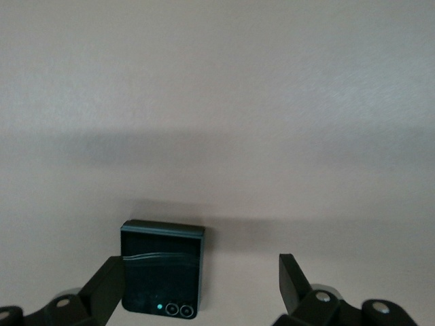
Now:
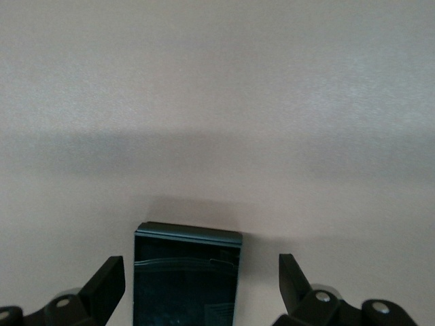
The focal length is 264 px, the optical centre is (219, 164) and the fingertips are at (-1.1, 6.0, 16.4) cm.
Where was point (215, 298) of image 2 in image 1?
[184, 276]
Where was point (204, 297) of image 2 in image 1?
[175, 277]
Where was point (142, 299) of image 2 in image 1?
[128, 280]
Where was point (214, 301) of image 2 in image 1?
[183, 279]
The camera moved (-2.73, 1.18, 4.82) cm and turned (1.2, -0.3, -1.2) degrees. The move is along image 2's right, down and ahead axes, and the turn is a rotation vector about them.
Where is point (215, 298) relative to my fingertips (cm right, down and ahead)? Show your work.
In image 1: (184, 276)
Lens distortion: small
With the camera's turn undone = (184, 276) rotated by (-1.2, 0.3, 1.2) degrees = (183, 282)
Parallax in x = 183 - 215 = -32 px
Pixels from centre = 183 - 219 = -36 px
Depth = (focal length · move right - pixels from centre · move ahead) / parallax = (264 · (-2.73) - (-36) · 4.82) / (-32) = (-720.72 - (-173.52)) / (-32) = -547.2 / (-32) = 17.1 cm
Right of the camera = (x - centre x) · depth / focal length = (215 - 219) · 17.1 / 264 = -0.3 cm
Down from the camera = (y - centre y) · depth / focal length = (298 - 164) · 17.1 / 264 = 8.7 cm
Offset = (right, down, depth) - fingertips = (-0.3, 8.7, 17.1) - (-1.1, 6.0, 16.4) = (0.8, 2.7, 0.7) cm
Would closing now pinch that exact spot? no
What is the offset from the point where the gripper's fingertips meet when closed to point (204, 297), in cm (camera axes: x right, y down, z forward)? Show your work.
In image 1: (175, 277)
Lens distortion: small
With the camera's turn undone = (175, 277) rotated by (-1.2, 0.3, 1.2) degrees = (174, 283)
Parallax in x = 174 - 204 = -30 px
Pixels from centre = 174 - 219 = -45 px
Depth = (focal length · move right - pixels from centre · move ahead) / parallax = (264 · (-2.73) - (-45) · 4.82) / (-30) = (-720.72 - (-216.9)) / (-30) = -503.82 / (-30) = 16.8 cm
Right of the camera = (x - centre x) · depth / focal length = (204 - 219) · 16.8 / 264 = -1.0 cm
Down from the camera = (y - centre y) · depth / focal length = (297 - 164) · 16.8 / 264 = 8.5 cm
Offset = (right, down, depth) - fingertips = (-1.0, 8.5, 16.8) - (-1.1, 6.0, 16.4) = (0.1, 2.5, 0.4) cm
Would closing now pinch that exact spot? no
